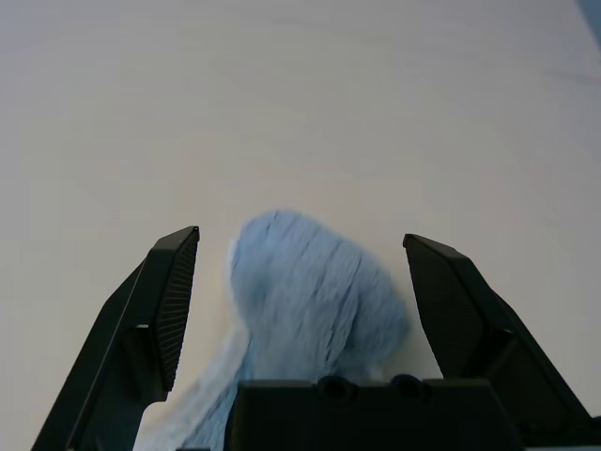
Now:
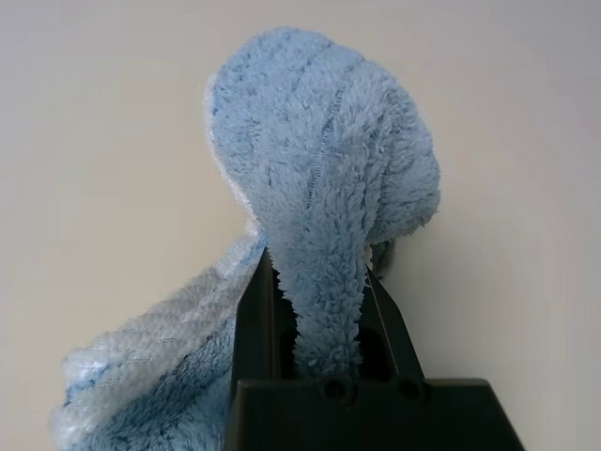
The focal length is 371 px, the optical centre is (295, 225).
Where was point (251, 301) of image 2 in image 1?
on the gripper
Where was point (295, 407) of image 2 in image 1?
on the gripper
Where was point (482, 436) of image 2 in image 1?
on the gripper
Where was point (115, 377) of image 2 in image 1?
out of view
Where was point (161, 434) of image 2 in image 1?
out of view
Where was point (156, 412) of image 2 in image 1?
out of view
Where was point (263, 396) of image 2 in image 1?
on the gripper
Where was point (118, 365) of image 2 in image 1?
out of view
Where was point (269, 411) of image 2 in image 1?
on the gripper
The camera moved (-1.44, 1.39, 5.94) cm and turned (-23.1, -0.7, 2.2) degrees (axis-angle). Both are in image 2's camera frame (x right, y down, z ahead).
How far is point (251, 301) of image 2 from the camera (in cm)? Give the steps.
Same point in image 1: it moves with the camera, so can't triangulate
Depth ~ 9.7 cm
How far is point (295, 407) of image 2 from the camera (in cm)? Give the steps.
Same point in image 1: it moves with the camera, so can't triangulate
Depth ~ 6.3 cm
